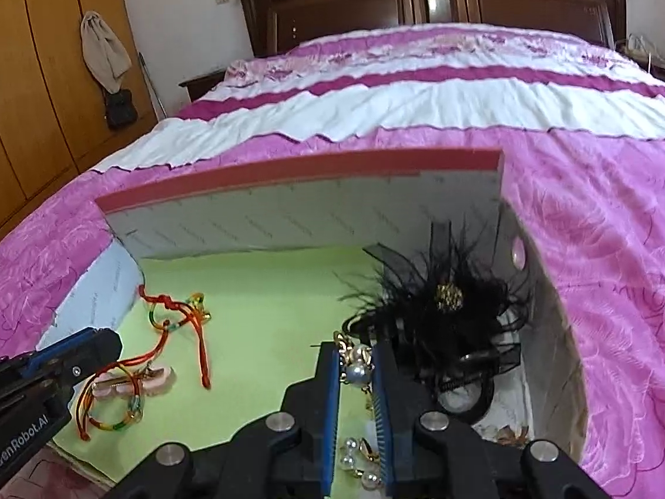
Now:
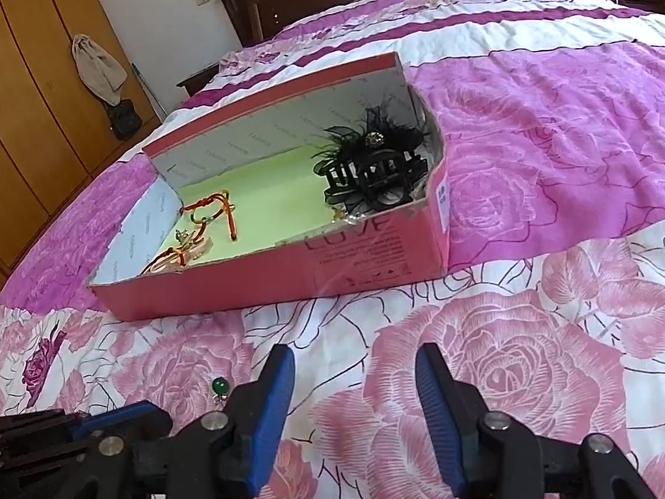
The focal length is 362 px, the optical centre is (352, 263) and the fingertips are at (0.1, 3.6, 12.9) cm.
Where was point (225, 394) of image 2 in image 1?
out of view
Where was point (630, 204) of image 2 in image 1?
out of view
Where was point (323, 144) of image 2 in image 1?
[353, 256]
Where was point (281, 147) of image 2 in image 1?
[288, 242]
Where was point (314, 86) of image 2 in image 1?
[359, 172]
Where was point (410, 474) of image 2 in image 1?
out of view
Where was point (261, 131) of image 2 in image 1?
[261, 216]
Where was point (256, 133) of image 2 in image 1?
[254, 217]
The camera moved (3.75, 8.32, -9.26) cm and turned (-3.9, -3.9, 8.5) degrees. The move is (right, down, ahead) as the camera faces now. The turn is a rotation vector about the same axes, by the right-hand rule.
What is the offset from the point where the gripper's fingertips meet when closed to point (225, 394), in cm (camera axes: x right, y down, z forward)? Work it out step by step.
Match in image 1: out of view, so can't triangulate
Estimated depth ≈ 18.0 cm
Right of the camera ≈ -6.9 cm
Down from the camera ≈ 7.2 cm
From the fingertips = (right, down, depth) − fingertips = (-6.9, 7.2, 18.0) − (0.1, 3.6, 12.9) = (-7.0, 3.6, 5.1) cm
Is that point where the fingertips would close? no
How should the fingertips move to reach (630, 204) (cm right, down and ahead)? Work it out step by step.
Match in image 1: out of view, so can't triangulate
Estimated depth ≈ 16.1 cm
Right of the camera ≈ 16.0 cm
Down from the camera ≈ -3.4 cm
From the fingertips = (right, down, depth) − fingertips = (16.0, -3.4, 16.1) − (0.1, 3.6, 12.9) = (15.9, -7.0, 3.2) cm
Is that point where the fingertips would close? no
